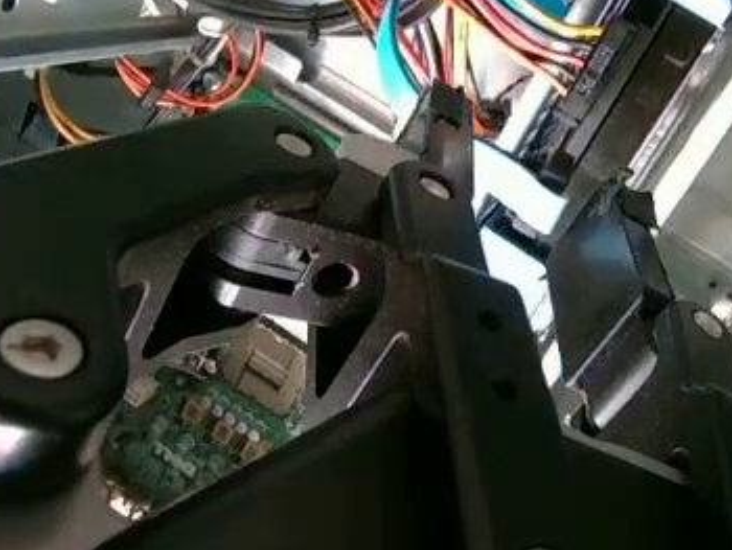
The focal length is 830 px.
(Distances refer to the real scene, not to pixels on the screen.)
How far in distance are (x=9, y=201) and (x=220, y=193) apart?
0.072 ft

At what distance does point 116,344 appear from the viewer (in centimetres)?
7.3

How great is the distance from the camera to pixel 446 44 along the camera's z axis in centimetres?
27.8

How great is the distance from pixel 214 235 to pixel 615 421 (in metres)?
0.06

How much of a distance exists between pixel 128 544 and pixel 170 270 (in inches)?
1.46

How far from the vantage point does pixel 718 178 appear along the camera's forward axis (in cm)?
31.8

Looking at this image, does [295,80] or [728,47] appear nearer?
[728,47]

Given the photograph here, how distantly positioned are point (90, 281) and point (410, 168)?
5.5 cm

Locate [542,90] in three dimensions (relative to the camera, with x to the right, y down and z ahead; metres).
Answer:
(0.042, -0.043, 0.190)

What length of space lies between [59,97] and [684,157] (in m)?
0.34

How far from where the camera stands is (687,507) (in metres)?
0.09

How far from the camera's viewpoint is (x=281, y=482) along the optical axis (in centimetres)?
7.3

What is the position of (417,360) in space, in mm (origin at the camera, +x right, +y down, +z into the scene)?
(6, 9, 89)

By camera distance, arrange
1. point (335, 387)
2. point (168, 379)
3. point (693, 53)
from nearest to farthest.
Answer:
point (335, 387) < point (693, 53) < point (168, 379)

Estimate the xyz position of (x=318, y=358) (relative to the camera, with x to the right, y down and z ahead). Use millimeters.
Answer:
(-6, 12, 118)

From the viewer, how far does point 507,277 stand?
0.654 ft

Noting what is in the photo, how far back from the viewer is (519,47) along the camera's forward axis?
0.585 feet

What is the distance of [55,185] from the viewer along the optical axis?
0.09m

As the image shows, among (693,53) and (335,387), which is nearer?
(335,387)

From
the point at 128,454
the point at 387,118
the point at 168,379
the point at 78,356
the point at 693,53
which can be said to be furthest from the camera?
the point at 128,454

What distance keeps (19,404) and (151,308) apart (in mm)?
33

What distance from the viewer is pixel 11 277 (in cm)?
7.4

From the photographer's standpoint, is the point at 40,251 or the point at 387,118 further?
the point at 387,118
